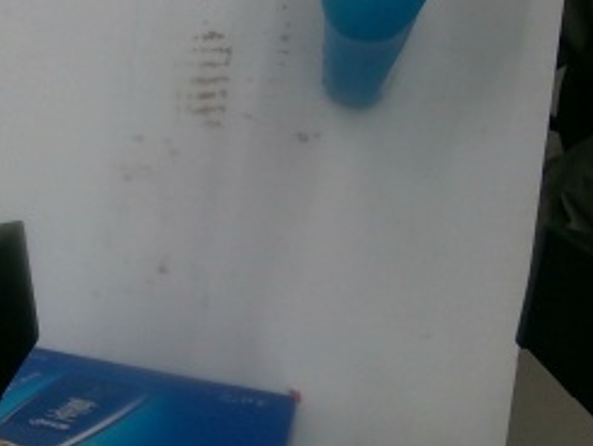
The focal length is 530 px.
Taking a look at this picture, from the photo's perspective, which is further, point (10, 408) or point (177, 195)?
point (177, 195)

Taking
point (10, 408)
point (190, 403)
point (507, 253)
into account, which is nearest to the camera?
point (10, 408)

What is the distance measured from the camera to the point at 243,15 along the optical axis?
1.278ft

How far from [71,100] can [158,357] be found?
0.701ft

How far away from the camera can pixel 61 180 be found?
1.306 ft

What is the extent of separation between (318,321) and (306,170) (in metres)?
0.109

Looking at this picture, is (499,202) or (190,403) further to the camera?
(499,202)

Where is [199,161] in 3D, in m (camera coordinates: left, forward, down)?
(0.074, 0.391, -0.047)

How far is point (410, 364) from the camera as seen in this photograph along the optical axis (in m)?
0.383

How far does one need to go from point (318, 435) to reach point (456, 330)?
4.85 inches

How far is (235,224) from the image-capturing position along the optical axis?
0.390m

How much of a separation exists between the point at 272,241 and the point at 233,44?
149mm

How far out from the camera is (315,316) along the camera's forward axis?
1.268ft

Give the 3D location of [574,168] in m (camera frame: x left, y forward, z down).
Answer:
(-0.244, 0.503, -0.048)

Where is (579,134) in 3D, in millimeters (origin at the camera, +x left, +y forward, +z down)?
(-279, 565, -88)

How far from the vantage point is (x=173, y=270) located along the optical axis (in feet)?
1.288

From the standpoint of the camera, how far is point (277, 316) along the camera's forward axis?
0.388m

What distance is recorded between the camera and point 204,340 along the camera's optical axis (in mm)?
391

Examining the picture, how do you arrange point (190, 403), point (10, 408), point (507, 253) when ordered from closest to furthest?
1. point (10, 408)
2. point (190, 403)
3. point (507, 253)

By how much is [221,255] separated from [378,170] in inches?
5.09

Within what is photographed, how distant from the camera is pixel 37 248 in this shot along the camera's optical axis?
15.71 inches

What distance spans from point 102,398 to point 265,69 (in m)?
0.255
